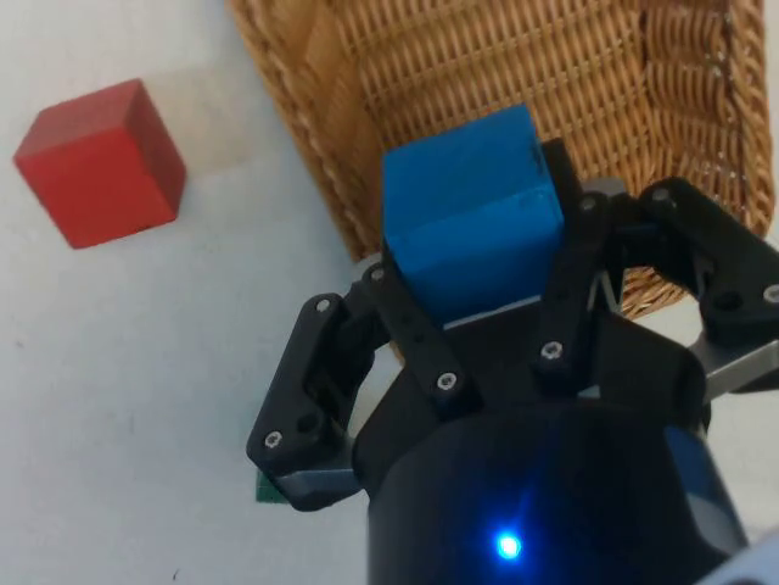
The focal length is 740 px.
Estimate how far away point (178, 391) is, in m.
0.462
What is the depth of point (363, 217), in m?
0.326
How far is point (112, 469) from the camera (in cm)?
49.9
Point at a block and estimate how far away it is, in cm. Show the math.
Pixel: (99, 159)
Endpoints: (33, 190), (171, 143)
Apparent size = sqrt((171 - 33)^2 + (190 - 143)^2) = 146 px
Actual size ≈ 6.5 cm
Depth = focal length * actual size / apparent size = 740 * 6.5 / 146 = 32.9 cm
